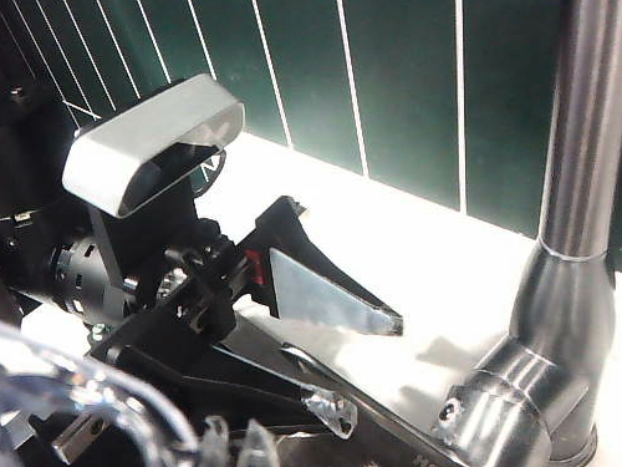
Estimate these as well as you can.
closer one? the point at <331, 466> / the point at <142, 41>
The point at <331, 466>
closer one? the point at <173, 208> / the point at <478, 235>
The point at <173, 208>
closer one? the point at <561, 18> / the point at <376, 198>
The point at <561, 18>
